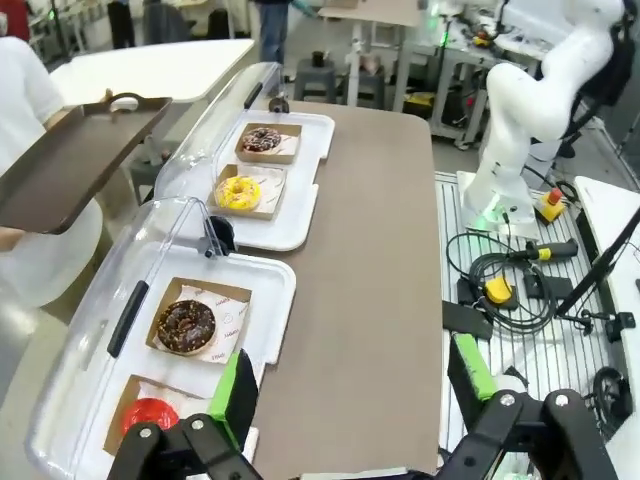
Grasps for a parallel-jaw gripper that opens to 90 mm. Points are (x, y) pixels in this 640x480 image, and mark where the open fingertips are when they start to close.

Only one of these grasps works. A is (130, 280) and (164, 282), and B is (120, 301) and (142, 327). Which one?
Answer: B

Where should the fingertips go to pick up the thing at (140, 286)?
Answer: [[113, 316], [144, 321]]

